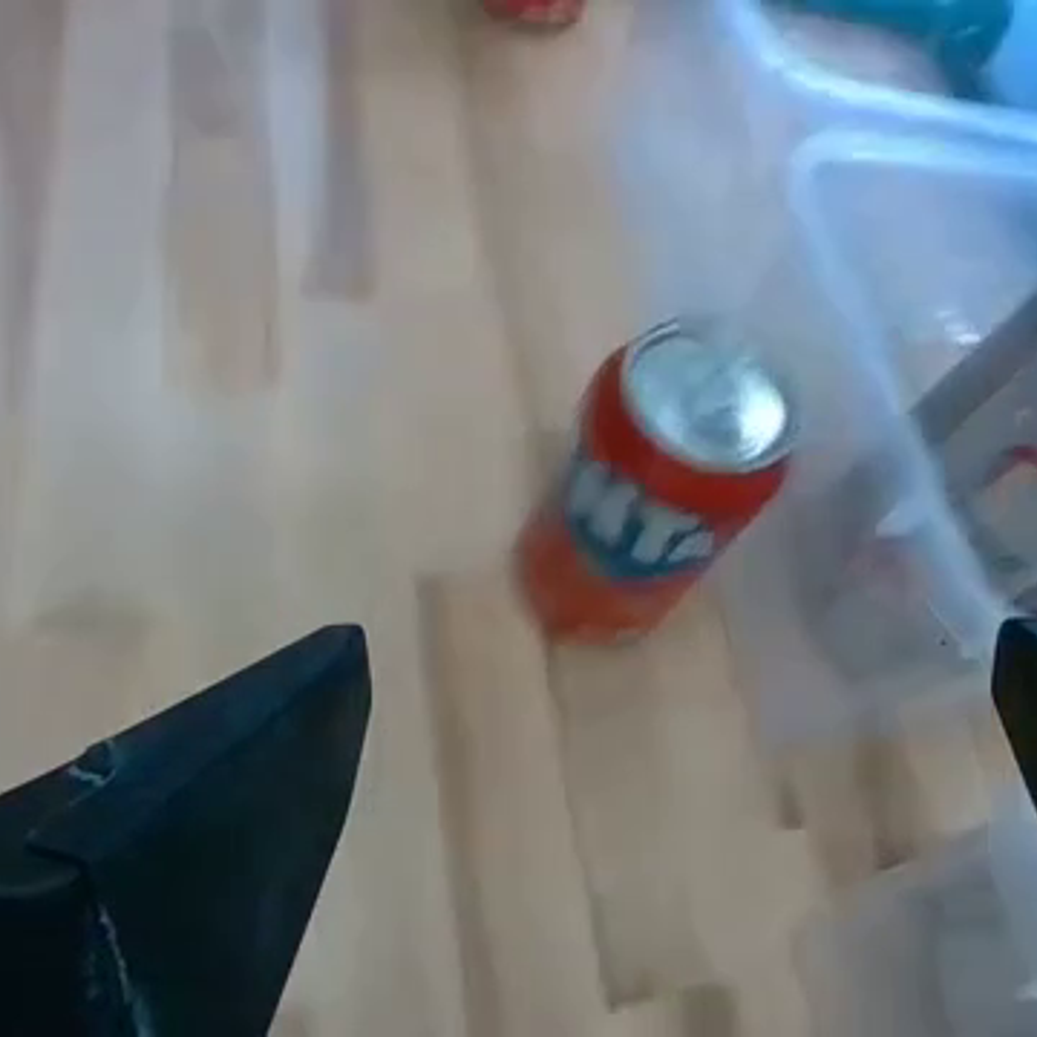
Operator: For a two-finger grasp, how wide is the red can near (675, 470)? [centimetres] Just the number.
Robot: 5.3
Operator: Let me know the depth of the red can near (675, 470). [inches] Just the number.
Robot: 10.1
